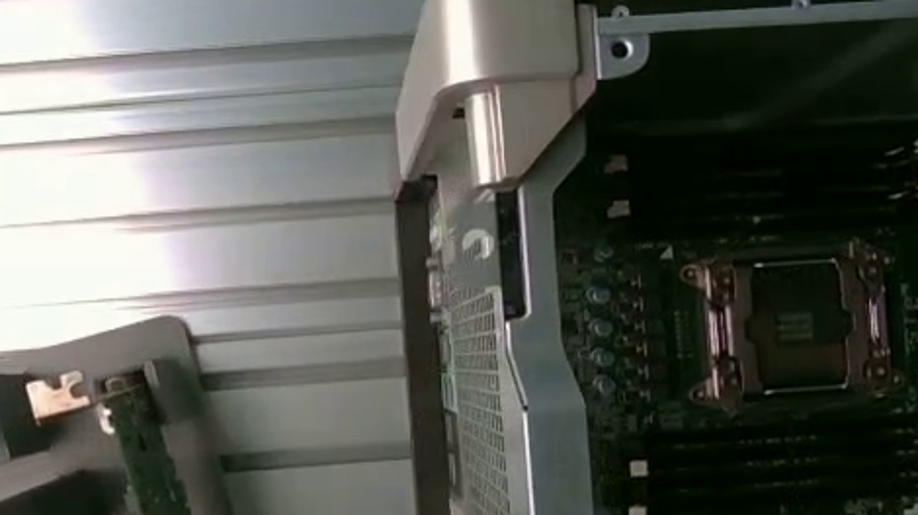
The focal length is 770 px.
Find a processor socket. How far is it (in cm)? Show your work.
Location: (792, 318)
Endpoints: (705, 337), (885, 316)
Size in pixels = sqrt((885 - 705)^2 + (337 - 316)^2) = 181 px
Real size: about 8.6 cm
Distance from the camera = focal length * real size / size in pixels = 770 * 8.6 / 181 = 36.6 cm
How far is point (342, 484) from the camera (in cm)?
37.1
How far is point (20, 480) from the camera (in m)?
0.360
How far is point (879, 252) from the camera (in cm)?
35.5
